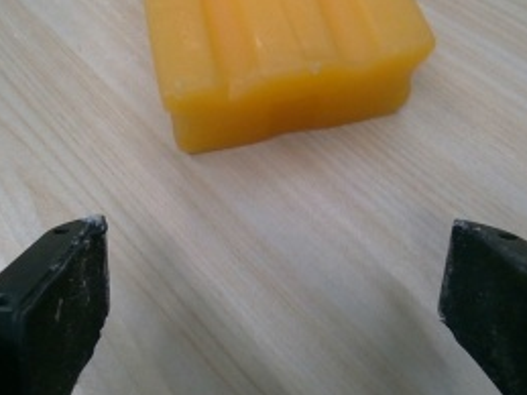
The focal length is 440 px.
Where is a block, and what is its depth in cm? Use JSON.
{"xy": [285, 45], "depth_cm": 11.4}
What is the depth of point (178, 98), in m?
0.11
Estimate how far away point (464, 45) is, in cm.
14.8
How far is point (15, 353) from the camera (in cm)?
6.1
